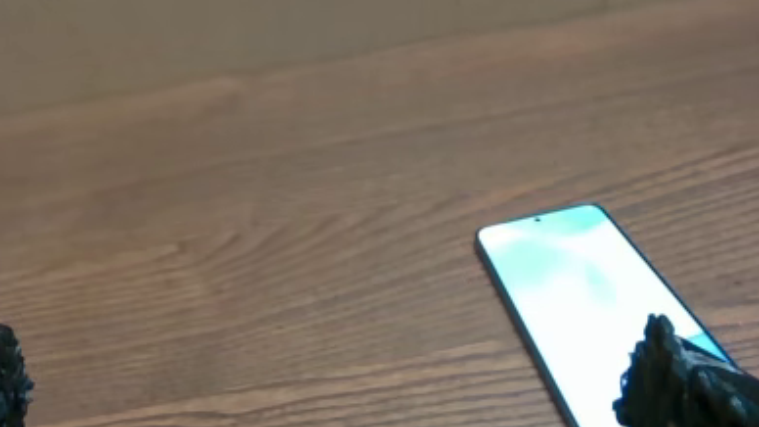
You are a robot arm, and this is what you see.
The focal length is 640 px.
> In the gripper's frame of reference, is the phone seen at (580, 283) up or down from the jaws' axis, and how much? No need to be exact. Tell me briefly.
It's 13 cm down in the gripper's frame.
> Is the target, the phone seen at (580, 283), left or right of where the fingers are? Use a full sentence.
With respect to the fingers, the phone is located on the right.
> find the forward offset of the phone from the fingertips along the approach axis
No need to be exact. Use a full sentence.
Ignoring sideways offset, the phone is ahead of the fingertips along the approach axis by 18 cm.
